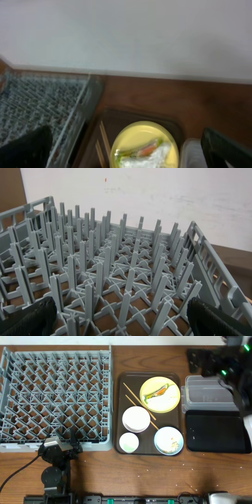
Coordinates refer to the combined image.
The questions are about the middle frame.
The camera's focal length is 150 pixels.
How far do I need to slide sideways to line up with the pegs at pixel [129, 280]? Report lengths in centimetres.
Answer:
Right by 1.7 cm
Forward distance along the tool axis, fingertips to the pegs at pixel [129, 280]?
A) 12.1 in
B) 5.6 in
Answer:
B
